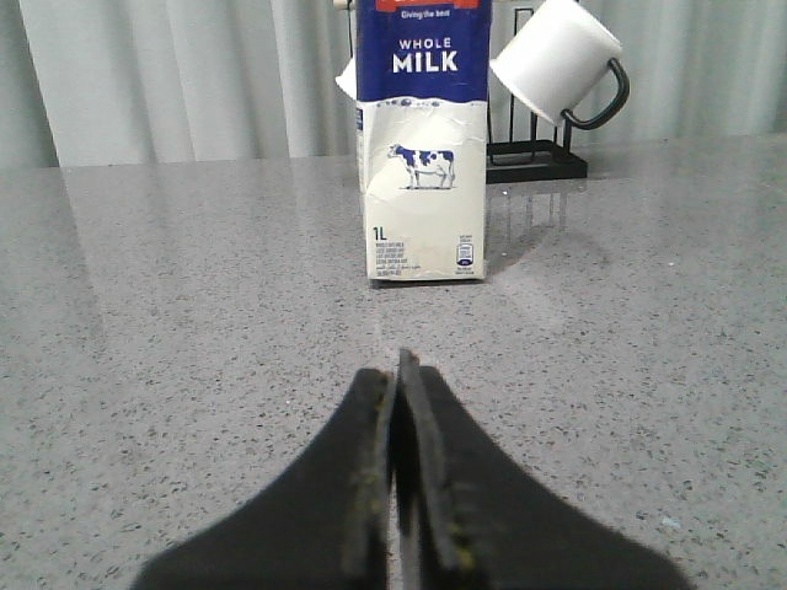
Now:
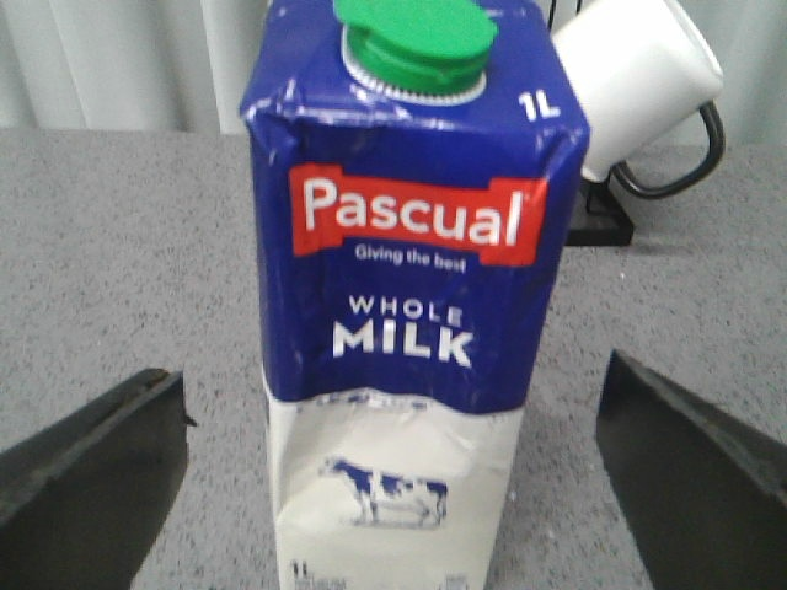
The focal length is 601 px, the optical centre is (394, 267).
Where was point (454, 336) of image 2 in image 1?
[448, 54]
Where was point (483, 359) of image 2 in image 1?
[463, 64]
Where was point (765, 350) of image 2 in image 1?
[677, 205]
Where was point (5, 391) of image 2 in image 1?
[178, 245]
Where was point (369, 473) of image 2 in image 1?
[413, 151]
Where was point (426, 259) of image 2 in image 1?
[432, 14]
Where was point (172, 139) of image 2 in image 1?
[255, 163]
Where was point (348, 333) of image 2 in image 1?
[400, 61]
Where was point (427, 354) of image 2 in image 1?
[437, 69]
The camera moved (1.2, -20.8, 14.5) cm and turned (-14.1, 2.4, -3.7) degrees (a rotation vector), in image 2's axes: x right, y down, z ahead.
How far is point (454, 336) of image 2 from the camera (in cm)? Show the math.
Match in image 1: (448, 54)
Lens distortion: small
Without the rotation = (448, 54) rotated by (14.1, -2.4, 3.7) degrees = (449, -127)
Shift in y = -127 - 336 = -463 px
Pixels from centre = -127 - 267 = -394 px
Depth = (focal length * move down - pixels from centre * move ahead) / shift = (601 * (-20.8) - (-394) * 14.5) / (-463) = (-12500.8 - (-5713)) / (-463) = -6787.8 / (-463) = 14.7 cm
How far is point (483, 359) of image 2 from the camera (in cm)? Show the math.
Match in image 1: (463, 64)
Lens distortion: small
Without the rotation = (463, 64) rotated by (14.1, -2.4, 3.7) degrees = (464, -113)
Shift in y = -113 - 359 = -472 px
Pixels from centre = -113 - 267 = -380 px
Depth = (focal length * move down - pixels from centre * move ahead) / shift = (601 * (-20.8) - (-380) * 14.5) / (-472) = (-12500.8 - (-5510)) / (-472) = -6990.8 / (-472) = 14.8 cm
